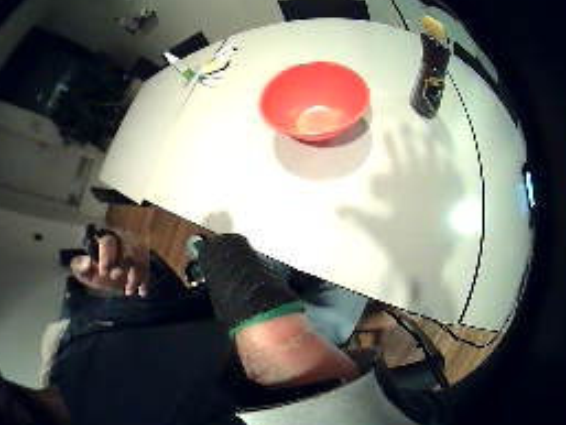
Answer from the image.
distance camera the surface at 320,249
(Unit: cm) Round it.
26 centimetres, roughly.

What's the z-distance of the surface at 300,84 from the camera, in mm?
That's 305 millimetres.

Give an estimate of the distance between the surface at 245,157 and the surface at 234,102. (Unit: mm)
Straight line: 214 millimetres.

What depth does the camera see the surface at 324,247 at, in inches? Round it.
Somewhere near 10 inches.

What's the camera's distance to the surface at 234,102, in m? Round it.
Close to 0.42 metres.

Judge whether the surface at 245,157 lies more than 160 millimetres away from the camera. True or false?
True.

